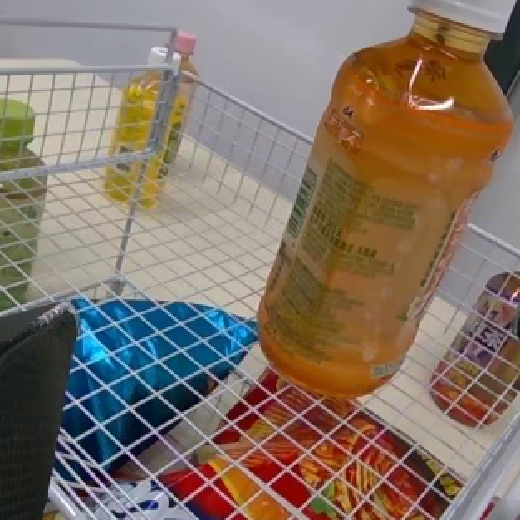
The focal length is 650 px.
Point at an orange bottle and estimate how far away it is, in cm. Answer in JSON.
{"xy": [416, 128], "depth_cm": 19.7}
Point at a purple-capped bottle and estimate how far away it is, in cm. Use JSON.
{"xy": [485, 336], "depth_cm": 48.8}
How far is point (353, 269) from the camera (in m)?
0.220
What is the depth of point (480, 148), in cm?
20.3
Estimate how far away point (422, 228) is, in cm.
21.2
